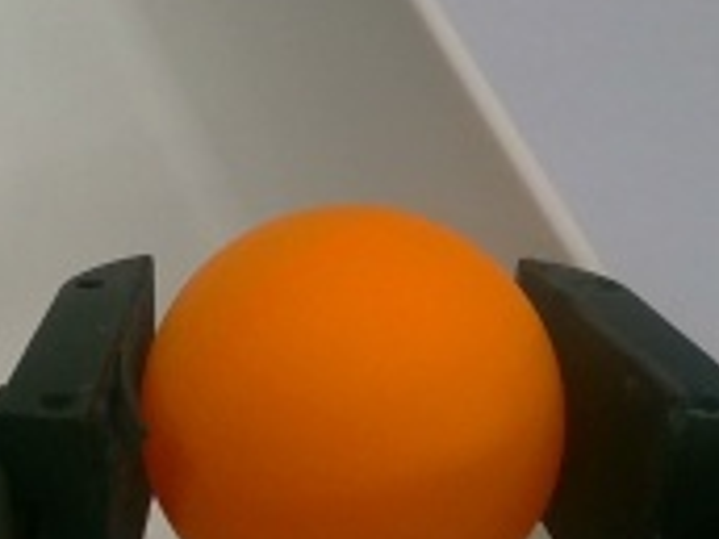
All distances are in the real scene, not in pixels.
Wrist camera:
The spot at (x=35, y=261) and the spot at (x=31, y=152): distance? No need to be exact. Say it as you would aloud.
One inch
Checking: how far is the orange ball at (x=353, y=411) from my camera right now? No need to be exact. Say it as you would aloud.
Three inches
Of the spot at (x=587, y=39) and the spot at (x=357, y=340), which has the smaller depth?
The spot at (x=357, y=340)
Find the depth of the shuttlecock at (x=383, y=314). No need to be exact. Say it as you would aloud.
Not in the image
